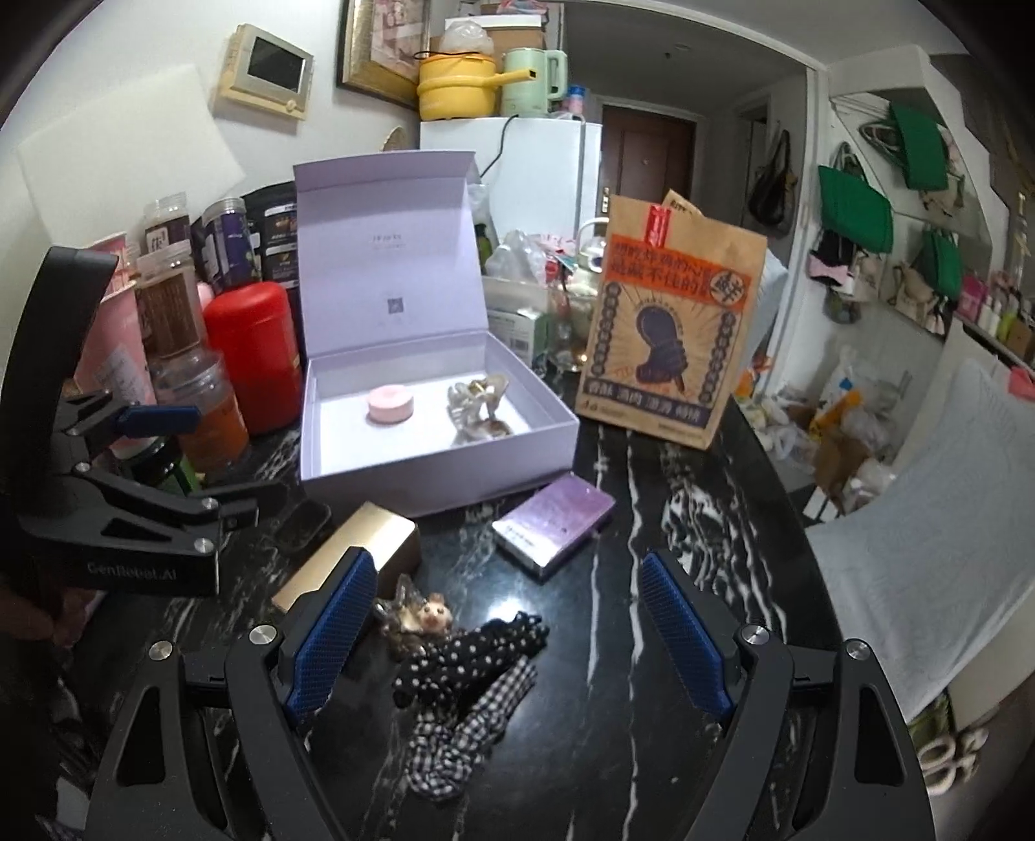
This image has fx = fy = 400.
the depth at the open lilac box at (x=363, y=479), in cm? 26.9
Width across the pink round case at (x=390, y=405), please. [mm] 49
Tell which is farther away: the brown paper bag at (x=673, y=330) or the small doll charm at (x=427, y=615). brown paper bag
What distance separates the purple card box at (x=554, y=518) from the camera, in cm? 29.2
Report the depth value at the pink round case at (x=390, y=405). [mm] 398
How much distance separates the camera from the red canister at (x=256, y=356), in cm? 33.7
